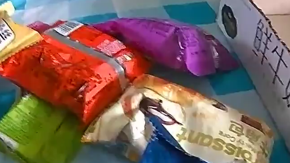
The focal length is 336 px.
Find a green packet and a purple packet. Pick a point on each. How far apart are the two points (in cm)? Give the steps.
Green packet: pixel (33, 142), depth ≈ 22.1 cm
Purple packet: pixel (173, 43), depth ≈ 24.4 cm
Difference in the image plane ≈ 12.2 cm
Depth difference = 24.4 - 22.1 = 2.3 cm
Distance = sqrt(difference in the image plane^2 + depth difference^2) = sqrt(12.2^2 + 2.3^2) = 12.4 cm
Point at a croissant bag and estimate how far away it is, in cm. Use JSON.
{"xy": [195, 120], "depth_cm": 20.5}
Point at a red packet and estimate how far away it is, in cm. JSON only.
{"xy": [69, 70], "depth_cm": 21.6}
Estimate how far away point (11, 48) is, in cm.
22.0
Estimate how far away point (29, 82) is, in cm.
22.6
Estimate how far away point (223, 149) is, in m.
0.193
